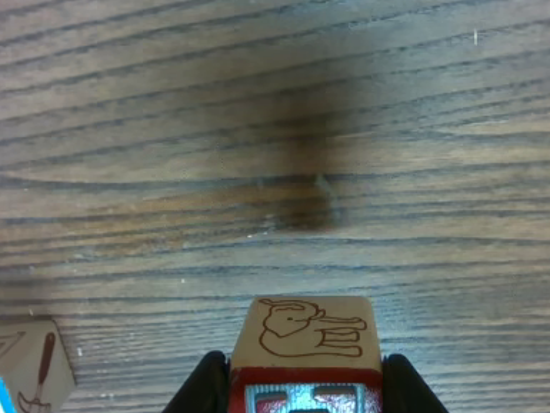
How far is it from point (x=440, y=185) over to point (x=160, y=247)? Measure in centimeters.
9.5 cm
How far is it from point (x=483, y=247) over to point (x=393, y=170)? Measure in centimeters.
4.2 cm
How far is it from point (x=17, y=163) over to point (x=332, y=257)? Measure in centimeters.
10.5 cm
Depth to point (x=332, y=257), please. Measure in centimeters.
15.6 cm
